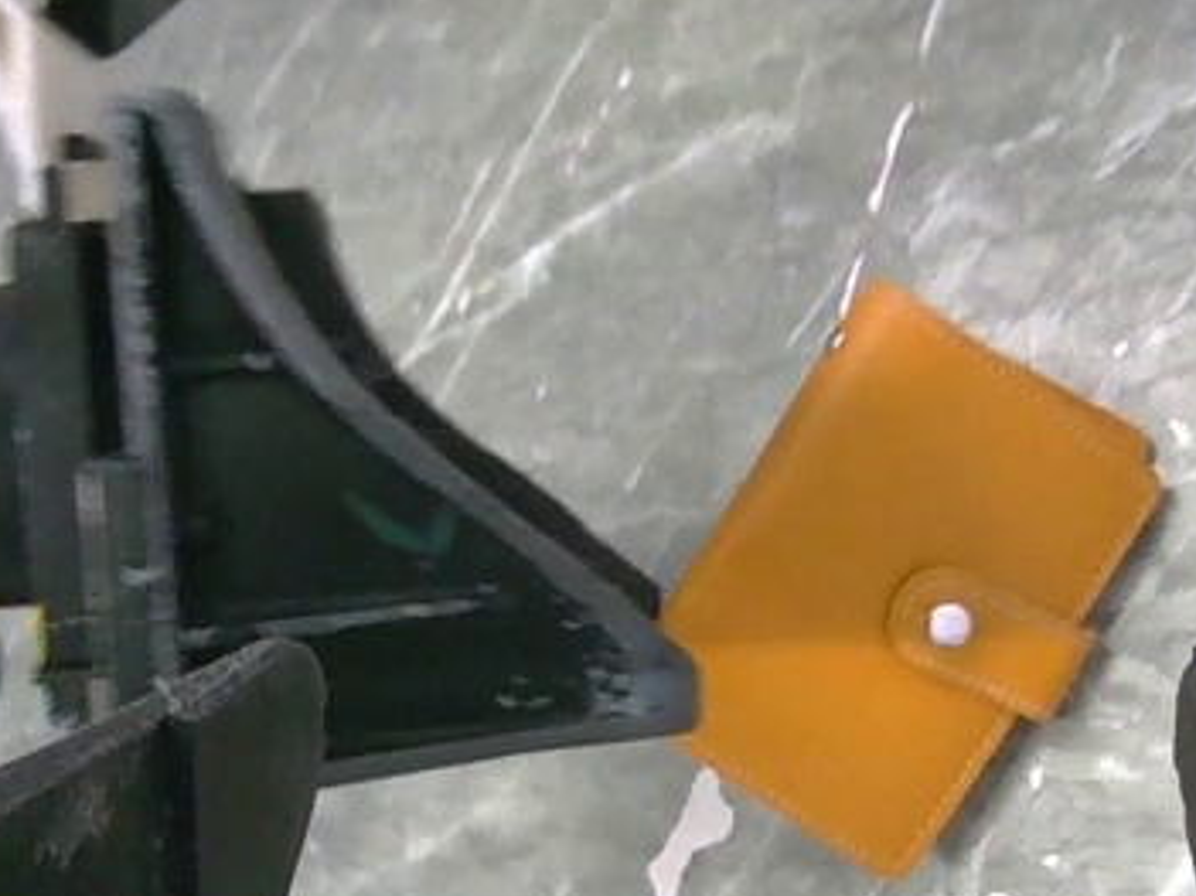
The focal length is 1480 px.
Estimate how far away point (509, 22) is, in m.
0.475
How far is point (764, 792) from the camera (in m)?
0.309
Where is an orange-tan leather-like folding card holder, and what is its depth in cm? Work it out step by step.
Pixel: (948, 495)
Endpoints: (772, 801), (1038, 376)
Apparent size = √((1038 − 772)² + (801 − 376)²) = 501 px
Physical size ≈ 10.4 cm
Distance from the camera = focal length × physical size / apparent size = 1480 × 10.4 / 501 = 30.7 cm
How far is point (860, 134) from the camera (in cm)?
38.9
